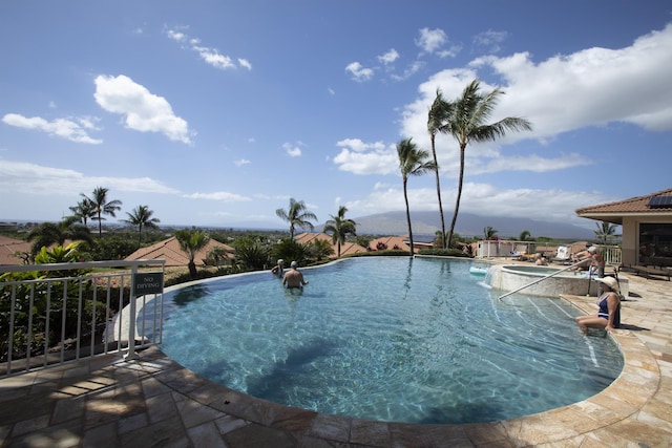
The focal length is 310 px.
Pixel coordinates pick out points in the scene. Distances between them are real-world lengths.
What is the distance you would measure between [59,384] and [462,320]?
7327 millimetres

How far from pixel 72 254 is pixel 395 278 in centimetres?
1091

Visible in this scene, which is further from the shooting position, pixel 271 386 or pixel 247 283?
pixel 247 283

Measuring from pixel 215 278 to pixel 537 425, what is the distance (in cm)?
1048

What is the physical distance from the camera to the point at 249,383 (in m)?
4.39

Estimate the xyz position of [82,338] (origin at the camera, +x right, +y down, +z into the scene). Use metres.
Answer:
(-4.59, 2.07, 5.57)

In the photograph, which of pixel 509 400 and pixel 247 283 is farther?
pixel 247 283

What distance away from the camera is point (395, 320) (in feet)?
24.5

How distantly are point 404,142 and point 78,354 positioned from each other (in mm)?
24522

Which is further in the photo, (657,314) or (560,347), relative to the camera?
(657,314)

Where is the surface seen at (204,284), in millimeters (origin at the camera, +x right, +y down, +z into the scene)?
(-4457, 2060, 10414)

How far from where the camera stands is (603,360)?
500cm

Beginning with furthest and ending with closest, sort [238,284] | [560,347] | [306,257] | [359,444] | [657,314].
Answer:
[306,257] → [238,284] → [657,314] → [560,347] → [359,444]

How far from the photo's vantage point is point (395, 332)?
6672 millimetres

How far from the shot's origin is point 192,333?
6348mm

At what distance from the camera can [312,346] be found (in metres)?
5.78

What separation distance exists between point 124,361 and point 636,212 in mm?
18295

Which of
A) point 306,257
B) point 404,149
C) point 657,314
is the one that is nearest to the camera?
point 657,314

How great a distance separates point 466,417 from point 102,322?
7020mm

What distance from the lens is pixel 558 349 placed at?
5.58 metres

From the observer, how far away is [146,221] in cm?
4709

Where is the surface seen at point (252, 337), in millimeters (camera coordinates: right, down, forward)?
(-1682, 2285, 6203)

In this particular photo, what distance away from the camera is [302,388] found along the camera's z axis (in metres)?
4.26
